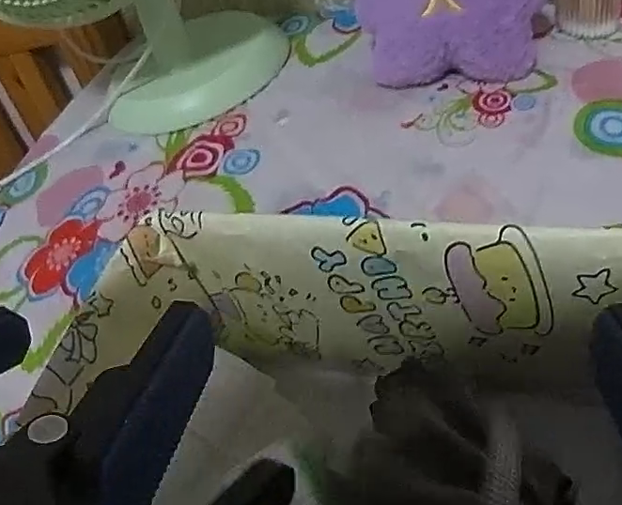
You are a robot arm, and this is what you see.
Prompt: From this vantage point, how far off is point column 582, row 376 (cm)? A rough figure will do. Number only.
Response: 19

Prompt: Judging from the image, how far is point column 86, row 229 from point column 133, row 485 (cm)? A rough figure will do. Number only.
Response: 33

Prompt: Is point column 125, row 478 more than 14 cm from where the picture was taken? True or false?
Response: false

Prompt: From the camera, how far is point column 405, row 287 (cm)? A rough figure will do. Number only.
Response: 19

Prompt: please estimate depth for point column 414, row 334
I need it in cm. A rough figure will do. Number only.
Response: 20

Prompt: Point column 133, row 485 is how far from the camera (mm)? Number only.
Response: 83

